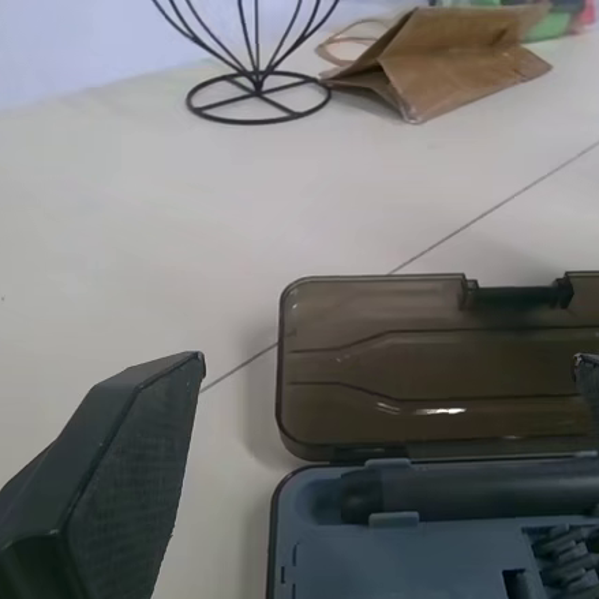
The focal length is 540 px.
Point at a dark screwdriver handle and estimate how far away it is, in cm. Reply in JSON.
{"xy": [545, 487], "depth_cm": 17.3}
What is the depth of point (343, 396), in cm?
21.0
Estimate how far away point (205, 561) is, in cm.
17.0
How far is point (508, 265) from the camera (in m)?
0.291
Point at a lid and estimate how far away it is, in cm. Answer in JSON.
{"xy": [62, 545], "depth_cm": 5.5}
